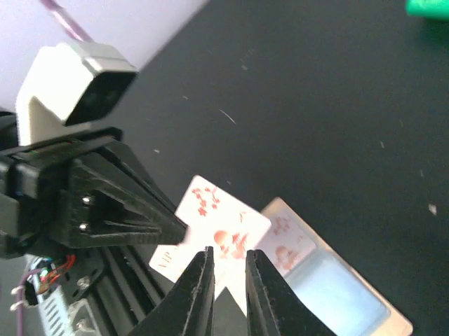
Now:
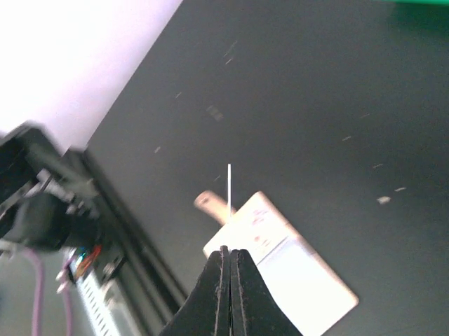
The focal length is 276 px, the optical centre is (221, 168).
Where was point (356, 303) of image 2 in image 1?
[410, 331]
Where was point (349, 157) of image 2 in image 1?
[385, 164]
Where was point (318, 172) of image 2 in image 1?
[349, 178]
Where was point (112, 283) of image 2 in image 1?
[84, 301]
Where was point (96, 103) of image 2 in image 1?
hidden
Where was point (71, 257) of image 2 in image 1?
[33, 270]
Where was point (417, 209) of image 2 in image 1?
out of view
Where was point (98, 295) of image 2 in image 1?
[63, 316]
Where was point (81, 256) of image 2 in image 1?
[45, 269]
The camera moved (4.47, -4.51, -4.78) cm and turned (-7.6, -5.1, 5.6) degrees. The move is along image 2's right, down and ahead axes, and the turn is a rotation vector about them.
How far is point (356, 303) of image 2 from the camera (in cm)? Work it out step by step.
In image 1: (410, 331)
Lens distortion: small
Without the rotation = (410, 331) rotated by (7.6, 5.1, -5.6) degrees = (448, 274)
Parallax in x = 448 - 356 = 92 px
Pixels from centre = 448 - 221 = 227 px
Depth = (focal length × move right - pixels from centre × move ahead) / parallax = (276 × 4.47 - 227 × (-4.78)) / 92 = (1233.72 - (-1085.06)) / 92 = 2318.78 / 92 = 25.2 cm
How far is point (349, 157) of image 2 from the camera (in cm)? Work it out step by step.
In image 1: (385, 164)
Lens distortion: small
Without the rotation = (385, 164) rotated by (7.6, 5.1, -5.6) degrees = (420, 107)
Parallax in x = 420 - 349 = 71 px
Pixels from centre = 420 - 221 = 199 px
Depth = (focal length × move right - pixels from centre × move ahead) / parallax = (276 × 4.47 - 199 × (-4.78)) / 71 = (1233.72 - (-951.22)) / 71 = 2184.94 / 71 = 30.8 cm
